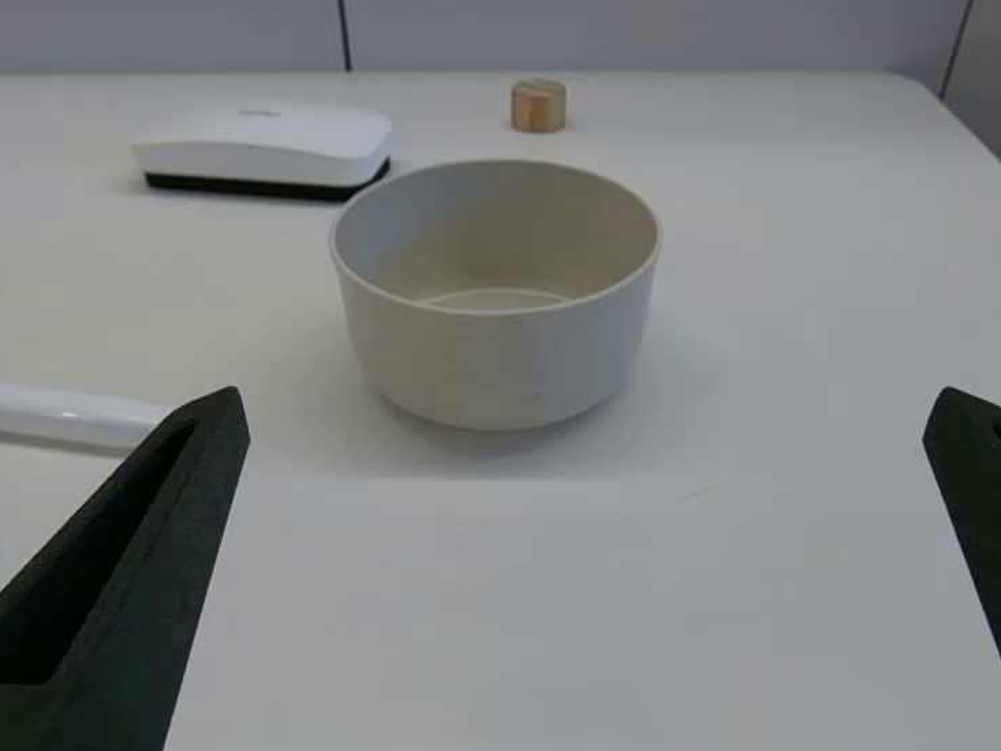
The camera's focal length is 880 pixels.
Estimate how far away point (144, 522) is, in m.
0.097
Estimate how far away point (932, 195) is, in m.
0.416
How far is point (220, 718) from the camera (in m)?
0.199
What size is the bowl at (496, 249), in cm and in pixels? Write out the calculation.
Real size ≈ 9.2 cm
Opposite edges: (342, 294), (649, 294)
Size in the image = 649 - 342 = 307 px
